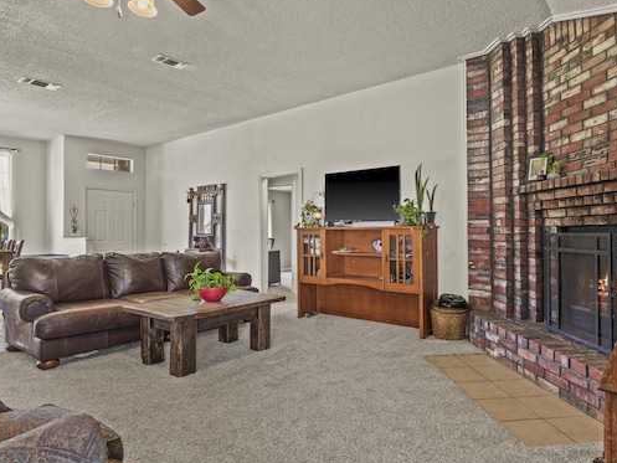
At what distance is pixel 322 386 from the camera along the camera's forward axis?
274 centimetres

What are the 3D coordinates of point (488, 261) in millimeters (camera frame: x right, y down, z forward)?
(1766, 292, 3940)

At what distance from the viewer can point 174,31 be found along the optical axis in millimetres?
3629

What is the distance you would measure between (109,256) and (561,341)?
4161 millimetres

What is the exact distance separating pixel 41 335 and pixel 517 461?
10.7ft

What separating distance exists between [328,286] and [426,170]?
72.9 inches

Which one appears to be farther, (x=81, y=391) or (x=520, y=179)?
(x=520, y=179)

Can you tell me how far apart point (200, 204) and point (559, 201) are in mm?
5859

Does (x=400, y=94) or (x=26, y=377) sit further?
(x=400, y=94)

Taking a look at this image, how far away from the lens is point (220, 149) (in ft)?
23.3

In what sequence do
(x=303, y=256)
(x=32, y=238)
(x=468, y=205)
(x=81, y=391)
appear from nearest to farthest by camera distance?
(x=81, y=391) → (x=468, y=205) → (x=303, y=256) → (x=32, y=238)

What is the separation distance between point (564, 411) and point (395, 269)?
2.05m

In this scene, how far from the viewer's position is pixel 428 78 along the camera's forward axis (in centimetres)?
448

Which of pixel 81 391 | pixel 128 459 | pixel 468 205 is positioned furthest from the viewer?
pixel 468 205

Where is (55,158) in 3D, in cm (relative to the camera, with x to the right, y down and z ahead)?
(-456, -133, 759)

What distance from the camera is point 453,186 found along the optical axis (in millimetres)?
4296

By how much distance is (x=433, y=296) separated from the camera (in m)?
4.20

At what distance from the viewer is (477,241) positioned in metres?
4.02

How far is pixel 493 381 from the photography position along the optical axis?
281 centimetres

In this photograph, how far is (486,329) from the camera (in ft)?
11.4

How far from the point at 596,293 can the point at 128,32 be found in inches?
167

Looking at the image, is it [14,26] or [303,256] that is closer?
[14,26]

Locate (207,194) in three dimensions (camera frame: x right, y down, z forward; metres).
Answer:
(-1.75, -0.65, 7.26)
